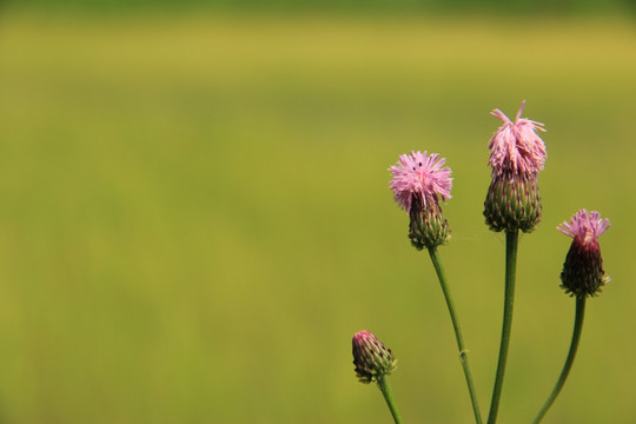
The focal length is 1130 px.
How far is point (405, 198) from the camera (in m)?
0.31
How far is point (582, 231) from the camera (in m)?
0.31
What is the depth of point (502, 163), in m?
0.30
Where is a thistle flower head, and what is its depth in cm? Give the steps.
Position in the image: (584, 254)
Endpoints: (582, 296), (585, 210)
Span in pixels = sqrt((585 - 582)^2 + (296 - 210)^2) = 86 px
Real span: about 2.3 cm
Depth = focal length * real span / span in pixels = 1130 * 2.3 / 86 = 30.2 cm
